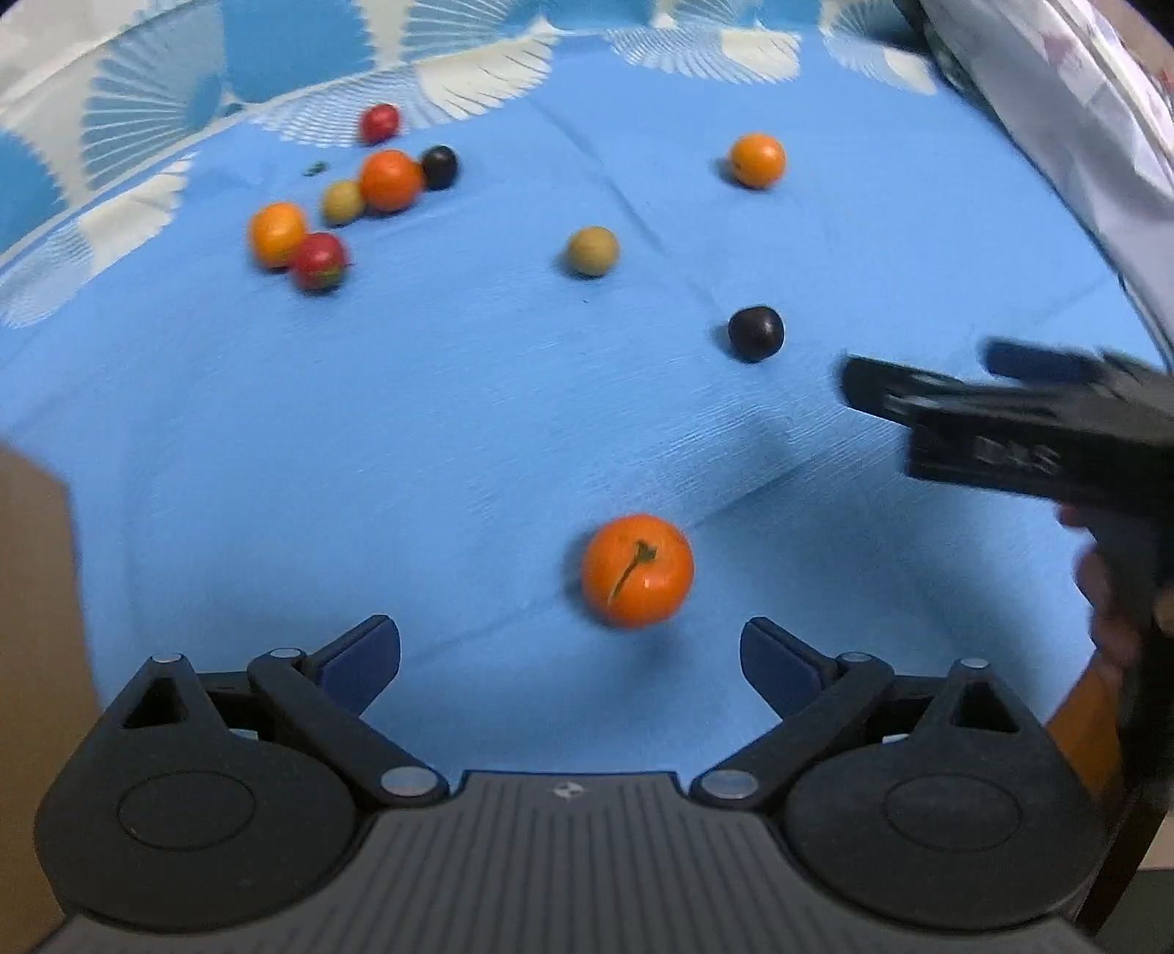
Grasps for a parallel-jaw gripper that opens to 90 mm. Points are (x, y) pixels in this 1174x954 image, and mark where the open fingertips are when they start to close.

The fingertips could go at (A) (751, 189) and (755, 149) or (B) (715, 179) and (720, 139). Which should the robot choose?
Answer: A

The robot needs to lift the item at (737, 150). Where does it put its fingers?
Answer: [[712, 153], [795, 184]]

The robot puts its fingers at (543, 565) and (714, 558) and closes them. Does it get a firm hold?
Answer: Yes

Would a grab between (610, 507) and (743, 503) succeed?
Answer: No

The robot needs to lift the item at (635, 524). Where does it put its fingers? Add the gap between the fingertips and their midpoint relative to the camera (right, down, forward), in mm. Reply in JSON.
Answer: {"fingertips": [[562, 536], [704, 621]], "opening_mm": 59, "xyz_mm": [21, 31, 191]}

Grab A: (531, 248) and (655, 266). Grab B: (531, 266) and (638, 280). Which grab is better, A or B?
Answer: A

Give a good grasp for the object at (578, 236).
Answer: [[547, 253], [637, 262]]

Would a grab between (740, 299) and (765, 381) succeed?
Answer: Yes

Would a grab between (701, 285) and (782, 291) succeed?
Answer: No

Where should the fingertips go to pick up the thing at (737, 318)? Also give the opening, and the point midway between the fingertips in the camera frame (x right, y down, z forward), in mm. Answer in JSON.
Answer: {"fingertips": [[708, 335], [795, 343]], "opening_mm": 45, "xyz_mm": [85, -72, 240]}

